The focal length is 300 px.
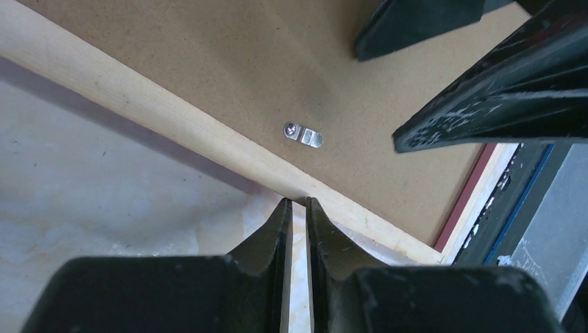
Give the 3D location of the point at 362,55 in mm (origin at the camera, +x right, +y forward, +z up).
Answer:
(32, 153, 57)

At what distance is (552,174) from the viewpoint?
379 millimetres

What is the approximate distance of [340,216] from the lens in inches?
6.68

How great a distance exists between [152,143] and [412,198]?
17.6 cm

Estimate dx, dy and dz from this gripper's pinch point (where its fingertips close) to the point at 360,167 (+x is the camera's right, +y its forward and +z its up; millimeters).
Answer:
(38, 33, 19)

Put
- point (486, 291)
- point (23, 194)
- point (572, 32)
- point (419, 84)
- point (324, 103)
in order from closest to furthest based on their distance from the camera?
1. point (486, 291)
2. point (572, 32)
3. point (23, 194)
4. point (324, 103)
5. point (419, 84)

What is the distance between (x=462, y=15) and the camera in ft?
0.47

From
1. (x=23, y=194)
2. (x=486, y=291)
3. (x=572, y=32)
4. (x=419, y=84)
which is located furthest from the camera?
(x=419, y=84)

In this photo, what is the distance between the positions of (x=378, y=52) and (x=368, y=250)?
0.13 meters

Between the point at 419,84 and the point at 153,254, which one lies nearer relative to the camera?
the point at 153,254

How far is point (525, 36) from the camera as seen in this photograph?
8.3 cm

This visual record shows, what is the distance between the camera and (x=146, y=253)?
0.437 ft

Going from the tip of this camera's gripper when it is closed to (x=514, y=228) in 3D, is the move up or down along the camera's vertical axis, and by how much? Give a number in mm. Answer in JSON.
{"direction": "down", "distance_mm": 55}

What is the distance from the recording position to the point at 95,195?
0.382 feet

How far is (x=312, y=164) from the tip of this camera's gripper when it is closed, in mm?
25

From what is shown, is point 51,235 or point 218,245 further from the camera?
point 218,245

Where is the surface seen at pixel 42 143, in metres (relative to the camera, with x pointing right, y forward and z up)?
(-0.090, 0.104, 0.008)

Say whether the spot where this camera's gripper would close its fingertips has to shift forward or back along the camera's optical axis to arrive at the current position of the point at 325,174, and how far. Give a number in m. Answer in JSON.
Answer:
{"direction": "forward", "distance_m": 0.019}

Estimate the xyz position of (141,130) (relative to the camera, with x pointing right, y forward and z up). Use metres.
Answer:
(-0.063, 0.120, 0.014)

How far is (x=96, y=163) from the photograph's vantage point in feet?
0.37

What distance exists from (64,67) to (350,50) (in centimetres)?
12.2

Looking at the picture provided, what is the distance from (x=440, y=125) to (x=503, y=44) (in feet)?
0.10

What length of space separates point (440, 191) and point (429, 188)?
0.052 ft

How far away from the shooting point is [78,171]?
4.38 inches

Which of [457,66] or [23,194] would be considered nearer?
[23,194]

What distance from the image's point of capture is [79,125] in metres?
0.11

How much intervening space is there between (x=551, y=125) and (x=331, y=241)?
9.4 centimetres
